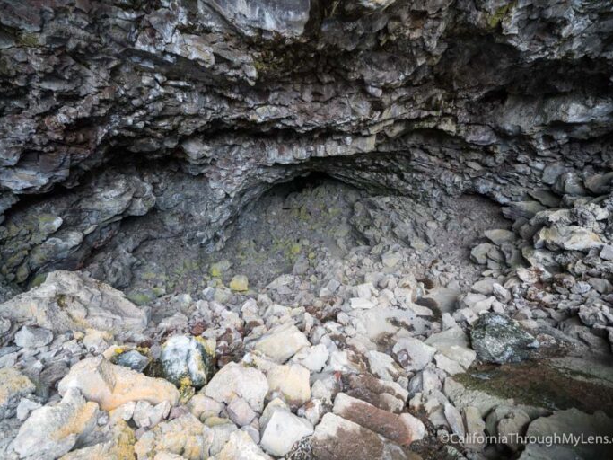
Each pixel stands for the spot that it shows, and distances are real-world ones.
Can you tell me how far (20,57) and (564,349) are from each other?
7.24 meters

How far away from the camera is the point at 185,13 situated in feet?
11.5

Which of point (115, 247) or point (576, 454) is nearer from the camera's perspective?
point (576, 454)

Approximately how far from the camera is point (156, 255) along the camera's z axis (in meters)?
6.94

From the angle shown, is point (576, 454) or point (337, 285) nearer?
point (576, 454)

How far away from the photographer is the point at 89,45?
3.54m

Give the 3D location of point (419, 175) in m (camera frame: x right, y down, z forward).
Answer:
(2.73, -1.31, 7.29)

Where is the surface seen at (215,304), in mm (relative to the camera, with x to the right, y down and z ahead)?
(-1631, 1338, 5554)

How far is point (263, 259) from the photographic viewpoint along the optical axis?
8.19 meters

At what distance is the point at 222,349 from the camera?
13.0 feet

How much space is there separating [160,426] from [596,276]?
595 cm

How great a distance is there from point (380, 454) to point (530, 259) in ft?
14.6

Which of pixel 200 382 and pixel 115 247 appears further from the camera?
pixel 115 247

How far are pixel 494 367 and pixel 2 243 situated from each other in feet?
23.0

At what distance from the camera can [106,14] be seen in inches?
134

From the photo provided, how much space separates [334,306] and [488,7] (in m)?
4.81

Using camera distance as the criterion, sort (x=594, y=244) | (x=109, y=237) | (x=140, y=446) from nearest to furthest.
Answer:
(x=140, y=446), (x=594, y=244), (x=109, y=237)

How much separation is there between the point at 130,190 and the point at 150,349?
347 centimetres

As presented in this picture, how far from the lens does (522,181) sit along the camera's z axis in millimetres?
6234

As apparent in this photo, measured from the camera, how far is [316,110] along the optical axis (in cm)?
552

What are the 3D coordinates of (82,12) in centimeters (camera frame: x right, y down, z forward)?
(-236, -230, 328)

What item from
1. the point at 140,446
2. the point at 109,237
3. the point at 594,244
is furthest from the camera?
the point at 109,237

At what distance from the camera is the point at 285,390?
9.93 feet
